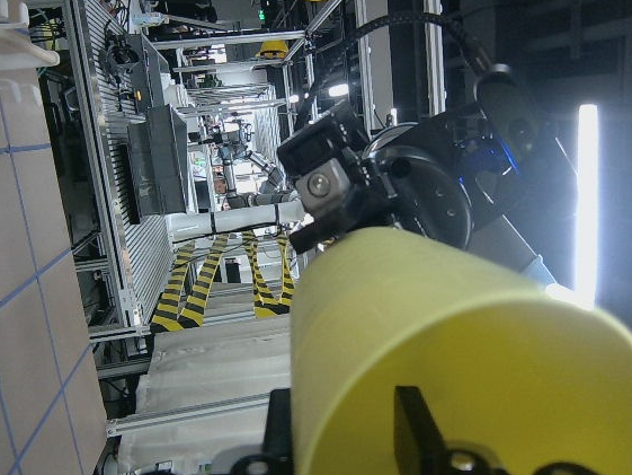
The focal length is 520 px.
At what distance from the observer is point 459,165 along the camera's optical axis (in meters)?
0.314

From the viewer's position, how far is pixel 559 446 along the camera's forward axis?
0.164 metres

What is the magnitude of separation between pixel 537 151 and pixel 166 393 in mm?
2726

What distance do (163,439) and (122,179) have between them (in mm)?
1161

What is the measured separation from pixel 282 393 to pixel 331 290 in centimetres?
3.3

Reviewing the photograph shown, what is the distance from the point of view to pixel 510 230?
1.278ft

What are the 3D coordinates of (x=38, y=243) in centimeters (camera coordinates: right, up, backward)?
(-55.5, -1.1, -103.5)

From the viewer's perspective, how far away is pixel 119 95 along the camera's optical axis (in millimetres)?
1986

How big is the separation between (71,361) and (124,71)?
1.258 meters

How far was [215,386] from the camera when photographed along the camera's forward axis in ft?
9.010

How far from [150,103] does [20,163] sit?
1.294 metres

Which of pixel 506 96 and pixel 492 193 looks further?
pixel 492 193

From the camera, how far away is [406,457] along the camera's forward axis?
0.144 metres

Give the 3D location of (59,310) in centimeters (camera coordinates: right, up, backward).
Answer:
(-54.3, -15.5, -109.6)

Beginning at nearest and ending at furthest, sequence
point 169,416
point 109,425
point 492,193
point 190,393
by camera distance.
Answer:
point 492,193 < point 109,425 < point 169,416 < point 190,393

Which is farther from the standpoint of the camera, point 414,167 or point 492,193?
point 492,193

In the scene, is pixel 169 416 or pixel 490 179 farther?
pixel 169 416

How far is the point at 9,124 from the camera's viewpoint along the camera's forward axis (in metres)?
0.960

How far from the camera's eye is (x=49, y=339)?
1027 mm

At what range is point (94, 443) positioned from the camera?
3.999ft

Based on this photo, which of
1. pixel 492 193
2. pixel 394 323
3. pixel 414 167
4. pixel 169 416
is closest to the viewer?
pixel 394 323

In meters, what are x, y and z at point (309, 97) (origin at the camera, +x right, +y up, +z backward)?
(-0.005, 0.098, -0.364)

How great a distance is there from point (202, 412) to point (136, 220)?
2.562 feet
